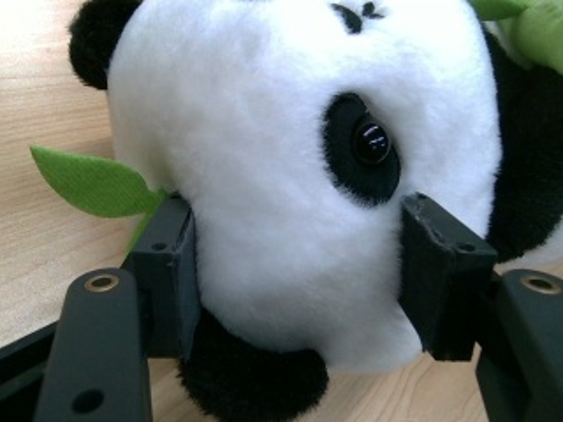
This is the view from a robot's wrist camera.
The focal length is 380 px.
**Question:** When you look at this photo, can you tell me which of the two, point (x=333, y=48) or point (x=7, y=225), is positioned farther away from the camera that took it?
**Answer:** That's point (x=7, y=225).

